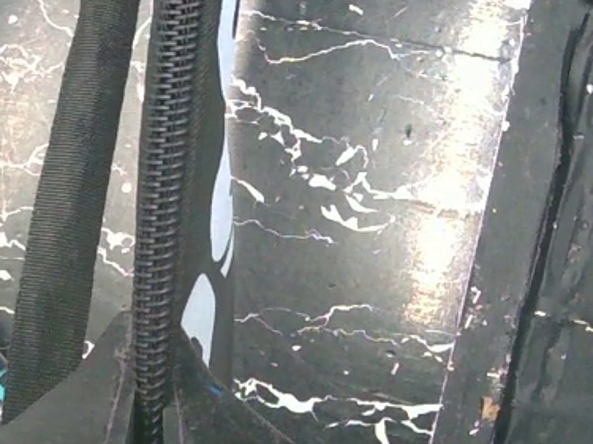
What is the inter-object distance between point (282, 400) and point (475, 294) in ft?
0.394

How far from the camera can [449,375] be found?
1.293ft

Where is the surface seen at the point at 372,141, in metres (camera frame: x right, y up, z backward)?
(0.040, 0.044, -0.399)

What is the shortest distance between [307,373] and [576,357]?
0.142m

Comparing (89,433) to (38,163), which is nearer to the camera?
(89,433)

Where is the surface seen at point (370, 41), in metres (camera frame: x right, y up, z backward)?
(0.039, 0.101, -0.403)

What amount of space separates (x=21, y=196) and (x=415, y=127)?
229mm

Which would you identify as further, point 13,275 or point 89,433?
point 13,275

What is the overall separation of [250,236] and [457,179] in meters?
0.117

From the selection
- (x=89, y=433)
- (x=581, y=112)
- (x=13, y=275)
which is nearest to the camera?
(x=89, y=433)

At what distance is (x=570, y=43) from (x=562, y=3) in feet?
0.073

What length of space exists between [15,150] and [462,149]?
0.256 meters

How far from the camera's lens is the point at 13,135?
1.281 feet

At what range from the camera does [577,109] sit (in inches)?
16.14

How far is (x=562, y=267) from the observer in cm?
40.3

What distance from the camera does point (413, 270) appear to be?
39.5 cm

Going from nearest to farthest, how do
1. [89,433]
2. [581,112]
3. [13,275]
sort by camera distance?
[89,433] → [13,275] → [581,112]

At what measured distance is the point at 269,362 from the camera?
0.387 m

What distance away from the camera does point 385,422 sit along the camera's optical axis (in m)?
0.388

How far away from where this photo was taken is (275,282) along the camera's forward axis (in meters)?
0.391

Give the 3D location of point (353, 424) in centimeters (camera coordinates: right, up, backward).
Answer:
(3.0, -11.2, -38.7)

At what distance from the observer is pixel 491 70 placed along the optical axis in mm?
405

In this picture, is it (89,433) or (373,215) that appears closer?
(89,433)
